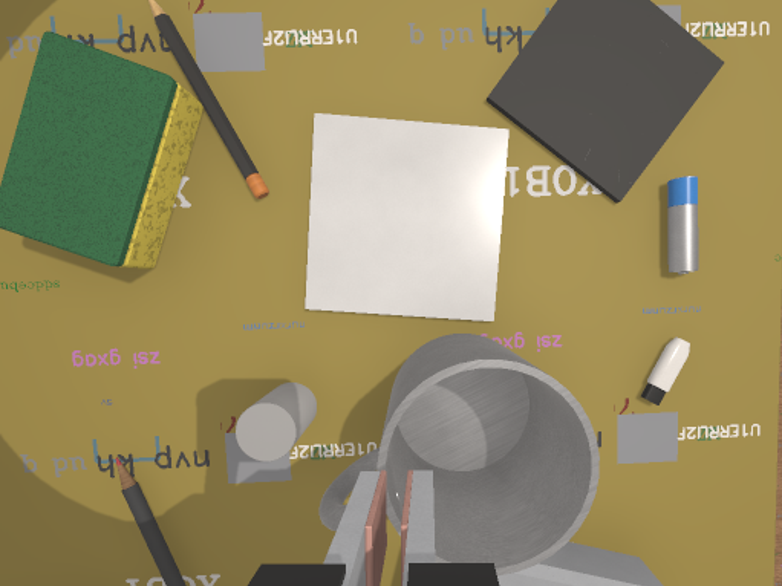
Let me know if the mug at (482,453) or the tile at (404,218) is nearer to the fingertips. The mug.
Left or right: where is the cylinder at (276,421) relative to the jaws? Left.
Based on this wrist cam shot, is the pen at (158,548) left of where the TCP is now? Yes.
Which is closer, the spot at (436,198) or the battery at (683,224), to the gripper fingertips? The spot at (436,198).
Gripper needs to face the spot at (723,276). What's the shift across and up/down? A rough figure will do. 0.18 m to the right, 0.08 m up.
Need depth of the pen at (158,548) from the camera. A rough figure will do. ~0.24 m.
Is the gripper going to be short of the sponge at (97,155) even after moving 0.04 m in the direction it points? Yes.
